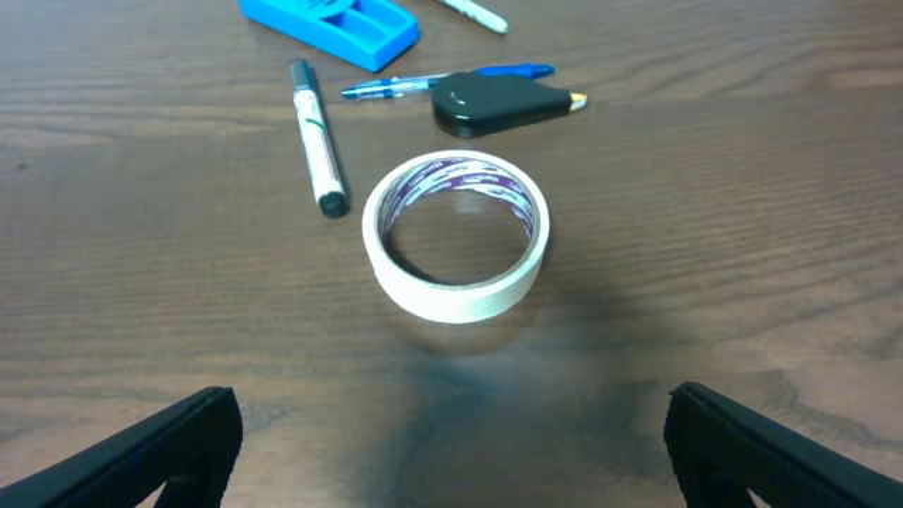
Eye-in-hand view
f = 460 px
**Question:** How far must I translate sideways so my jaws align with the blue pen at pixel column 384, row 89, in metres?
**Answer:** left by 0.04 metres

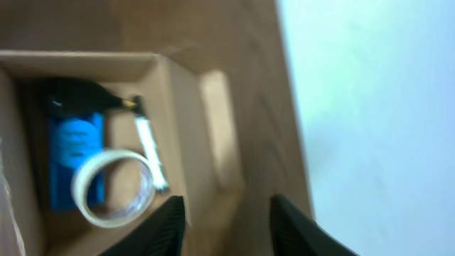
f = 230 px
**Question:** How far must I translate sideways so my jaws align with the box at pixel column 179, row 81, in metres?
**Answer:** left by 0.06 metres

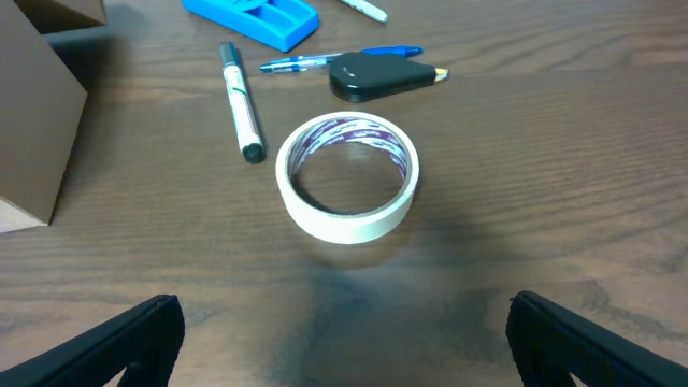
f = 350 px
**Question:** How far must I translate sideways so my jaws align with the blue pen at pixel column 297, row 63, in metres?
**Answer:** left by 0.04 metres

